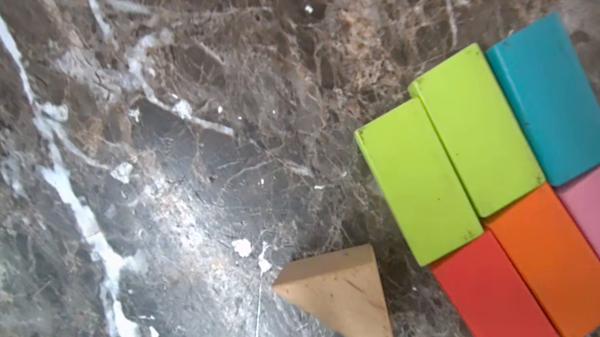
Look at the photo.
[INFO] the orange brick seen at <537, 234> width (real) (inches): 1.2
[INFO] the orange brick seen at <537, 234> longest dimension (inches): 2.4
